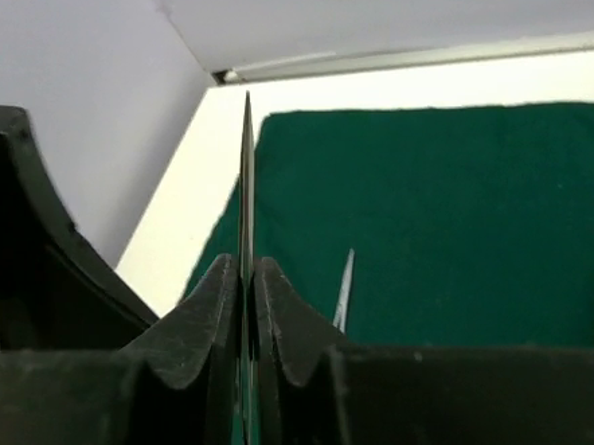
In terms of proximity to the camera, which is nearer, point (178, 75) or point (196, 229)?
point (196, 229)

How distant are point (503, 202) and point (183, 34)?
521mm

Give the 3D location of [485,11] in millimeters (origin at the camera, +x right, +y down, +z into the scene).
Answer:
(200, -224, 567)

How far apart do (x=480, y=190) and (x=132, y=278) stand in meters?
0.40

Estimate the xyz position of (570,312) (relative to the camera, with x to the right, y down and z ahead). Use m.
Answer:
(0.195, 0.064, 0.400)

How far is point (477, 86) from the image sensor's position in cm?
55.4

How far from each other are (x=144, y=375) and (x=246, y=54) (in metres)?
0.77

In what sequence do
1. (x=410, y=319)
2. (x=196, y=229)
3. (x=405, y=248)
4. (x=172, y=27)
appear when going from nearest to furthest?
(x=410, y=319)
(x=405, y=248)
(x=196, y=229)
(x=172, y=27)

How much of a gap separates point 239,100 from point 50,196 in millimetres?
587

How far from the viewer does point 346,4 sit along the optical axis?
24.31 inches

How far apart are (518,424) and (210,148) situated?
67.6cm

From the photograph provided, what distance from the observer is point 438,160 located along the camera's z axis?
0.52m

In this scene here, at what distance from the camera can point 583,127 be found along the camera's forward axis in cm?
47.3

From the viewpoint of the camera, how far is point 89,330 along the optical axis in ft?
0.54

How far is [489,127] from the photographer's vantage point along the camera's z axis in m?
0.52

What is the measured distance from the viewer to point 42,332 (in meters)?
0.16

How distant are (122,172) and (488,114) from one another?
455mm

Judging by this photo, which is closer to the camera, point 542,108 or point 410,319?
point 410,319

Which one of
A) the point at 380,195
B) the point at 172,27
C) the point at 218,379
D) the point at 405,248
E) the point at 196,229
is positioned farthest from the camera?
the point at 172,27

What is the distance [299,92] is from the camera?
0.67 m

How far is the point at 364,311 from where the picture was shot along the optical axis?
0.47 meters

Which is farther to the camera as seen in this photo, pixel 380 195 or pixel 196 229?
pixel 196 229

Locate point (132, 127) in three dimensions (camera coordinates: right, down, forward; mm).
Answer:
(-226, -131, 703)
